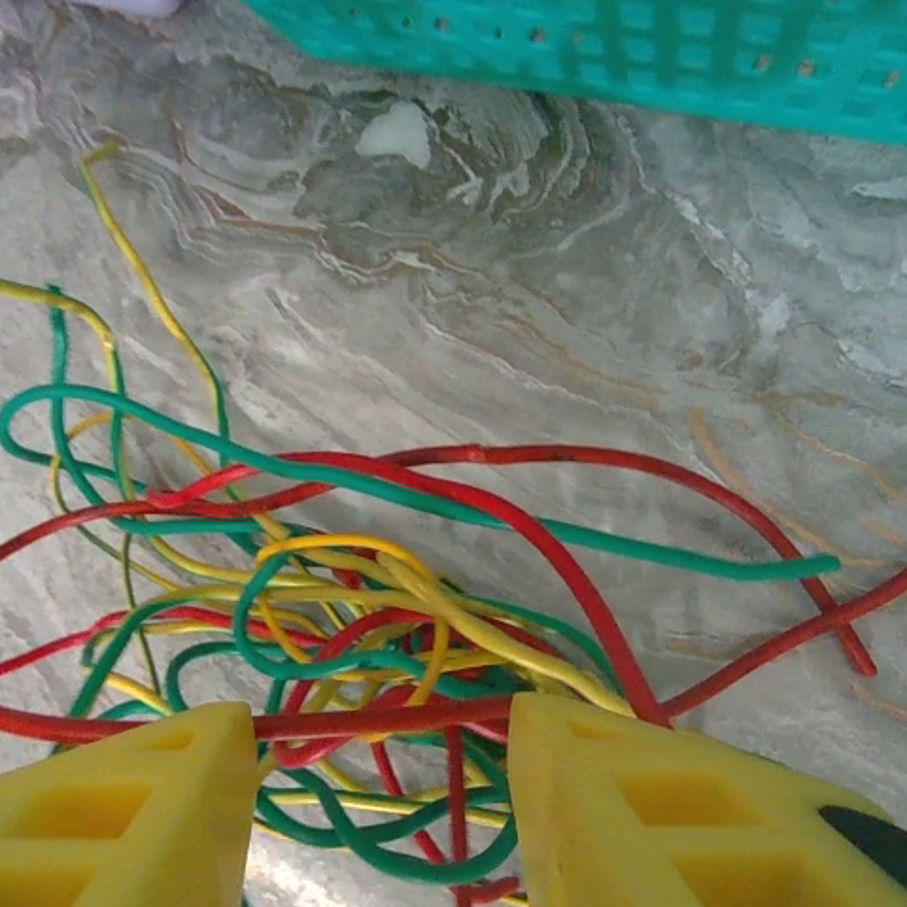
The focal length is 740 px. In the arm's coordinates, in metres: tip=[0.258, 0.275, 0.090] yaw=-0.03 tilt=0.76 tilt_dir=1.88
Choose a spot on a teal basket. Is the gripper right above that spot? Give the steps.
Teal basket: pixel (883, 70)
Spot straight below the gripper: (395, 729)
Gap right in the picture ≈ 0.084 m
Gap up in the picture ≈ 0.107 m
Picture right, in the arm's axes = (cos(yaw), sin(yaw)) = (cos(-0.03), sin(-0.03)) = (1.000, -0.030)
Picture up, in the arm's axes = (-sin(yaw), cos(yaw)) = (0.030, 1.000)
Move = gap right × picture right + gap up × picture up = 0.084 × (1.000, -0.030) + 0.107 × (0.030, 1.000) = (0.087, 0.104) m
Target = tip + move = (0.258, 0.275) + (0.087, 0.104) = (0.345, 0.379) m
Distance to move = √(0.087² + 0.104²) = 0.136 m
Lined up (within 0.02 m)? 0.136 ≥ 0.02, so no
